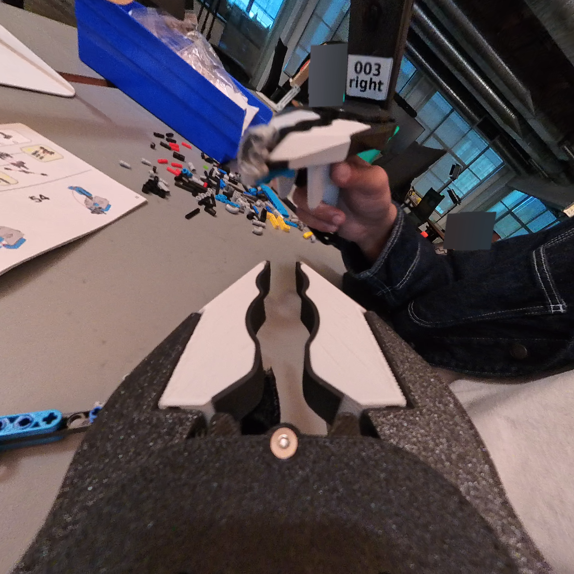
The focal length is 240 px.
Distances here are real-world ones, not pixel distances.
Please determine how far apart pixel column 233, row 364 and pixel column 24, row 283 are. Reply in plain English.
Approximately 17.6 cm.
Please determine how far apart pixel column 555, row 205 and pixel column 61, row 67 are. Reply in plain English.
Approximately 660.5 cm.
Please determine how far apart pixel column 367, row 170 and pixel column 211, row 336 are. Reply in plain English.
Approximately 20.0 cm.
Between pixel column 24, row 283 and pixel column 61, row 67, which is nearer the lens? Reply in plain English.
Pixel column 24, row 283, by the look of it.
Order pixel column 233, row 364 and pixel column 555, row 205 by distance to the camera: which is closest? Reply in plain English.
Should be pixel column 233, row 364.
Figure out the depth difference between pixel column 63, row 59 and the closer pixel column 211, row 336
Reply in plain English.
It's 28.1 cm deeper.
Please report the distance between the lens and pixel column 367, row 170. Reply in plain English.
Close to 21.1 cm.
